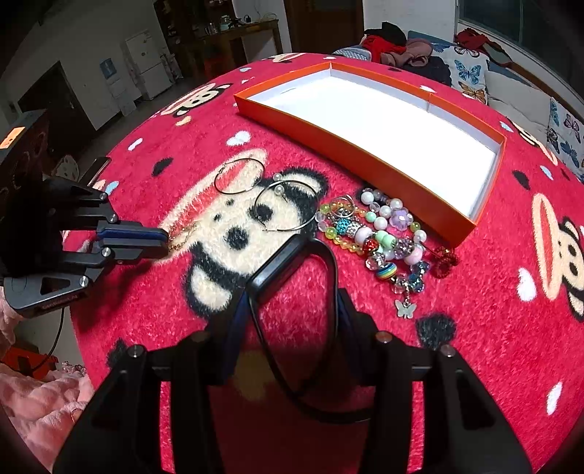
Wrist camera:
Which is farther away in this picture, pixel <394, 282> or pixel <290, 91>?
pixel <290, 91>

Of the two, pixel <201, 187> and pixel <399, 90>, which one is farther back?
pixel <399, 90>

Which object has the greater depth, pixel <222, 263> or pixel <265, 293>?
pixel <222, 263>

